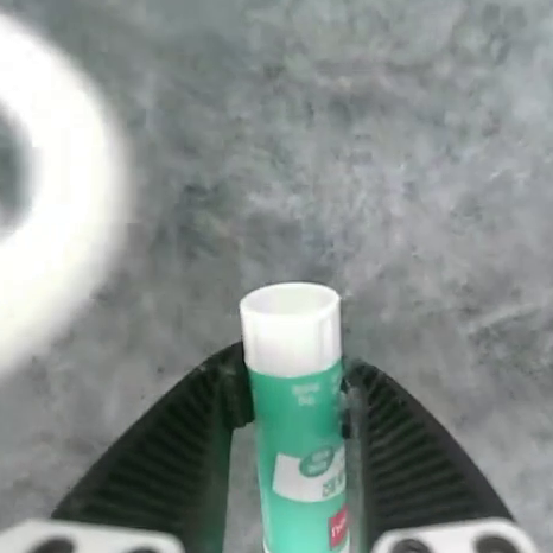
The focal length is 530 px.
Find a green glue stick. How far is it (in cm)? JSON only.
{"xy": [294, 411], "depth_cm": 11.5}
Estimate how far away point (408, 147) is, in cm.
12.0
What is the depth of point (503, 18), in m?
0.112
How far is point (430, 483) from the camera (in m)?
0.091
